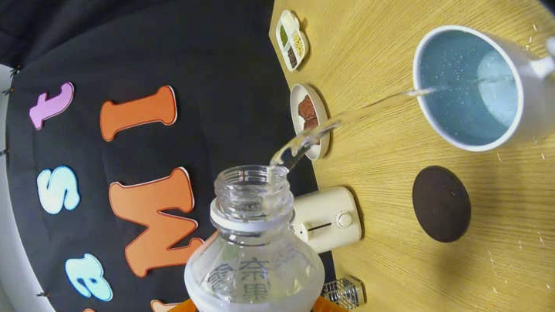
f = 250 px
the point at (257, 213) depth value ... 3.3 in
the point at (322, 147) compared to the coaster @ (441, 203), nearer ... the coaster @ (441, 203)
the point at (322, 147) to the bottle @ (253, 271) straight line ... 18.5 in
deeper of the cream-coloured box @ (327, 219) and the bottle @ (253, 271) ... the cream-coloured box
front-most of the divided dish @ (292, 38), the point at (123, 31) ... the divided dish @ (292, 38)
